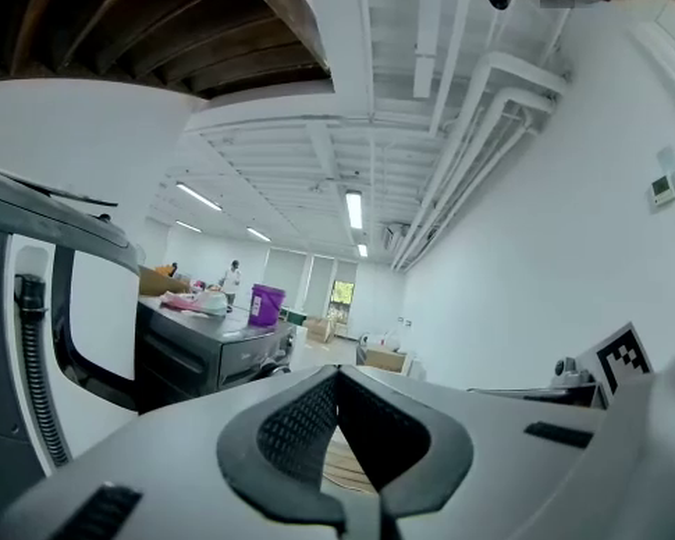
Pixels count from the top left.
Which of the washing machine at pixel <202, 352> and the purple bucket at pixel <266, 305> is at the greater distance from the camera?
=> the purple bucket
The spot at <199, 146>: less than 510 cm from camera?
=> yes
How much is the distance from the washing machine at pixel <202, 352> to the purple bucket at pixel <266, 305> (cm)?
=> 42.4 cm
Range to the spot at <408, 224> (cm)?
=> 366.5 cm
